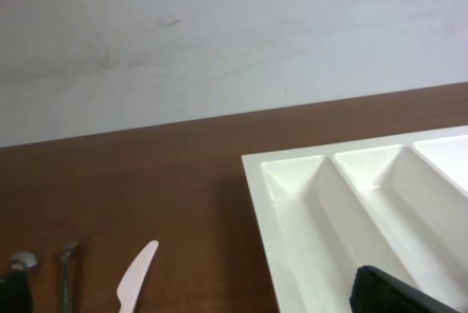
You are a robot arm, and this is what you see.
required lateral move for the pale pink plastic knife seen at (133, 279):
left
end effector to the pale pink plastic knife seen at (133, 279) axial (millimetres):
168
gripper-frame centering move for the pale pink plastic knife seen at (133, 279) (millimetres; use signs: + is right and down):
-55, 163
